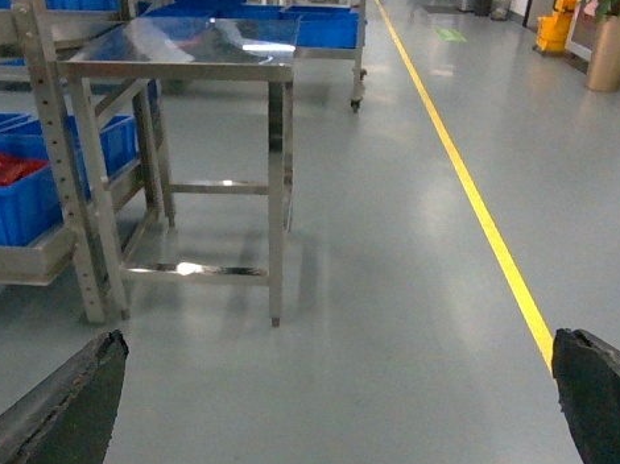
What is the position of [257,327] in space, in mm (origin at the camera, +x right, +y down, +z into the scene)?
(-159, 289, 1592)

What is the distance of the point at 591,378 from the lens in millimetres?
91

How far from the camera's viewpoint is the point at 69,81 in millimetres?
1205

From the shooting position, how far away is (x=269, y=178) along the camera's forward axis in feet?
4.369

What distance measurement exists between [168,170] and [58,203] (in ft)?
1.891

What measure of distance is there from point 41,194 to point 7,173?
0.290 m

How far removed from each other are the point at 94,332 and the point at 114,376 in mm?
1594

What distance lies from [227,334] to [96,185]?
0.566m

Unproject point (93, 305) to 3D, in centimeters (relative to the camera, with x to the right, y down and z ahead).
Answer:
(-63.0, 21.3, 151.0)

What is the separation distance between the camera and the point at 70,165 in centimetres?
128.1

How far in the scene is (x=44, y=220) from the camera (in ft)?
4.495

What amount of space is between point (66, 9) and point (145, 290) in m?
0.874

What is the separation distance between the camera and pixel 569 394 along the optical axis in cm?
9.8

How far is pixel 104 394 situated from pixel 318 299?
1.647 metres

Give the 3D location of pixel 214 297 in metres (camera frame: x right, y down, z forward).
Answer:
(-0.313, 0.213, 1.717)

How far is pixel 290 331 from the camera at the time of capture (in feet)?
5.201

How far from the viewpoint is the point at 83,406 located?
8.2cm

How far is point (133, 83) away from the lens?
1.576 m
